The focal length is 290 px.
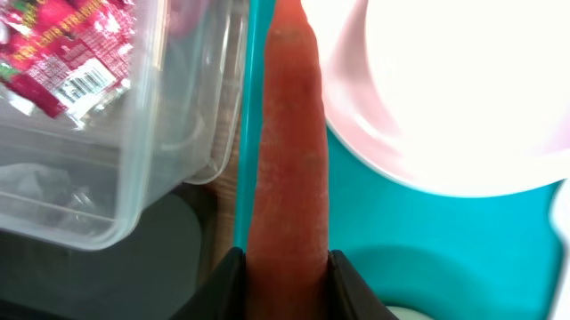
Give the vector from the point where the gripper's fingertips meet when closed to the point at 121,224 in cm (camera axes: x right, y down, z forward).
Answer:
(-5.9, -1.1, 0.9)

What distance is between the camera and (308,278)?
0.261 ft

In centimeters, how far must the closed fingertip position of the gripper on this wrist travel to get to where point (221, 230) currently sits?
13.1

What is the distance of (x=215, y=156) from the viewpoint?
201mm

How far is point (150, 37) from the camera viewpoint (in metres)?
0.092

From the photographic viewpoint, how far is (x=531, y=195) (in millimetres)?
168

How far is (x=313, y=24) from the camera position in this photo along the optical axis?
0.158 metres

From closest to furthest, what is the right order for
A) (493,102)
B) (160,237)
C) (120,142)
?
(493,102), (160,237), (120,142)

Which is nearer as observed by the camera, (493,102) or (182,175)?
(493,102)

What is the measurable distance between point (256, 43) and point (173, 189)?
103 mm

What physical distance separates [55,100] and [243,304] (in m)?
0.171

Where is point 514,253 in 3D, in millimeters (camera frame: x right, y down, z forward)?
(143, 58, 179)

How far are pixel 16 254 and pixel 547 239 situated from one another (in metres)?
0.409

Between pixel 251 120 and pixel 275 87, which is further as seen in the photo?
pixel 251 120

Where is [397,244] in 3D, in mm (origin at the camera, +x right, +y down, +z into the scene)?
(74, 55, 191)

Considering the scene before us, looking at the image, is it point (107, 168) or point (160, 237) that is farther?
point (107, 168)

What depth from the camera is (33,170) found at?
0.759ft

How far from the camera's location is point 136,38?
0.093 metres

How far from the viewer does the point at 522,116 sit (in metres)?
0.157

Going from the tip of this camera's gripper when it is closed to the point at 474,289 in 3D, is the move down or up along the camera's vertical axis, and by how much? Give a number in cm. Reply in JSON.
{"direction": "down", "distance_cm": 5.1}

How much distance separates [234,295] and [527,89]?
0.593 feet

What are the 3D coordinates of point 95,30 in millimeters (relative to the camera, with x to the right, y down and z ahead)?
(-113, -78, 170)

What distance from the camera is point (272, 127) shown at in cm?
9.1

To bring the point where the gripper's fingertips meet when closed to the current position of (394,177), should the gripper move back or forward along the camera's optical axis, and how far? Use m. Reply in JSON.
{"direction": "forward", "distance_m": 0.066}

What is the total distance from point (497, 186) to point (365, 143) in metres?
0.074

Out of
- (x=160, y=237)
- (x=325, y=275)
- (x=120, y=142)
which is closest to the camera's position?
(x=325, y=275)
